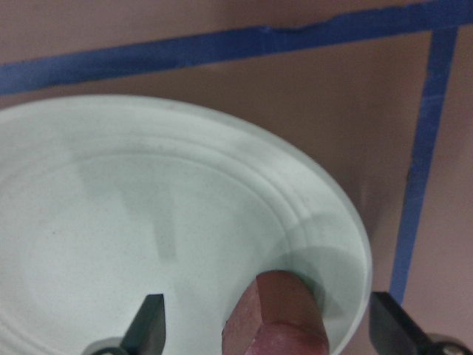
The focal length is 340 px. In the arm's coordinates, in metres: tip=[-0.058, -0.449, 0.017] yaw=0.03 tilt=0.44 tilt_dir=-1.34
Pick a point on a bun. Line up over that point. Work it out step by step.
Bun: at (277, 314)
Going straight down, the gripper lands at: (264, 301)
Gap right in the picture ~ 0.003 m
Gap up in the picture ~ 0.010 m (measured in the arm's xy plane; from this camera angle, the point appears below the landing spot)
Picture right, in the arm's axes = (cos(yaw), sin(yaw)) = (cos(0.03), sin(0.03)) = (1.000, 0.030)
Picture up, in the arm's axes = (-sin(yaw), cos(yaw)) = (-0.030, 1.000)
Move = gap right * picture right + gap up * picture up = 0.003 * (1.000, 0.030) + 0.010 * (-0.030, 1.000) = (0.003, 0.010) m
Goal = tip + move = (-0.058, -0.449) + (0.003, 0.010) = (-0.055, -0.439) m
Distance to move = sqrt(0.003**2 + 0.010**2) = 0.010 m
Lined up already (within 0.02 m)? 0.010 < 0.02, so yes
